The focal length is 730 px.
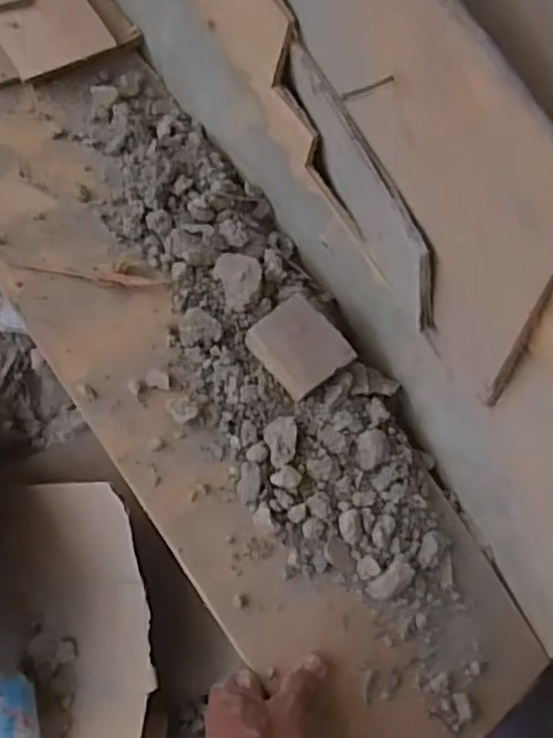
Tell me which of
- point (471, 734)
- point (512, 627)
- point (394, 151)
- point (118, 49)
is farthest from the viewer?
point (118, 49)

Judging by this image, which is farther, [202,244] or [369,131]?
[202,244]

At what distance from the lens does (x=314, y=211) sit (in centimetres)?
65.7

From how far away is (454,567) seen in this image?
63.6cm

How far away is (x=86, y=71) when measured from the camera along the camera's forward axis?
28.87 inches

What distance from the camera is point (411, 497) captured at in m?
0.636

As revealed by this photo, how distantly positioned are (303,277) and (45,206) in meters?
0.236

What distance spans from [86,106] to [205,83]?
11.5 cm

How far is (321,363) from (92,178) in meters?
0.274

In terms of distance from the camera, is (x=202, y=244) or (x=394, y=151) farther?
(x=202, y=244)

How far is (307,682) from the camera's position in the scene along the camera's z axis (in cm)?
52.2

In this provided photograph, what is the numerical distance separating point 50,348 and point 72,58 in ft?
0.984

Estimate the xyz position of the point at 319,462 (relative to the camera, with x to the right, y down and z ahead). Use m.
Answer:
(0.037, 0.080, 0.614)

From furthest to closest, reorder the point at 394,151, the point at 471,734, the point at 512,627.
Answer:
the point at 512,627, the point at 471,734, the point at 394,151

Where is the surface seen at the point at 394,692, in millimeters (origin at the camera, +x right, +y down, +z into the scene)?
(94, 256, 557)

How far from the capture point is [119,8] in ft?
2.505

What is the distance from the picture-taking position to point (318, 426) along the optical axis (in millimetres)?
633

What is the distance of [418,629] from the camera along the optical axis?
594mm

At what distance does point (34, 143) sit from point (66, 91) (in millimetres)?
68

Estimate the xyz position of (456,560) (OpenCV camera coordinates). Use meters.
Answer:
(0.161, 0.171, 0.639)

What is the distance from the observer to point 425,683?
0.571m

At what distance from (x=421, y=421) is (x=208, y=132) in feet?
1.145
